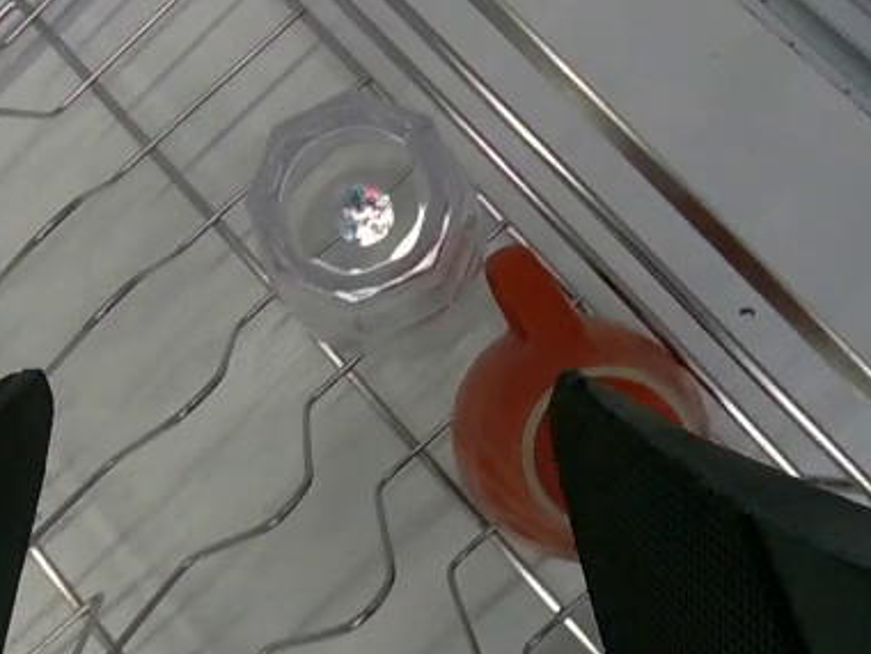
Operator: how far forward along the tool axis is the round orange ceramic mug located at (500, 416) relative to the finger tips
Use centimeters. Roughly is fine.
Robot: Close to 3 cm.
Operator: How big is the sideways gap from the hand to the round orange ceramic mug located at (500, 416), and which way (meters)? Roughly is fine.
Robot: Probably 0.05 m to the right.
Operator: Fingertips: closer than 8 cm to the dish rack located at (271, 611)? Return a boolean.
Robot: false
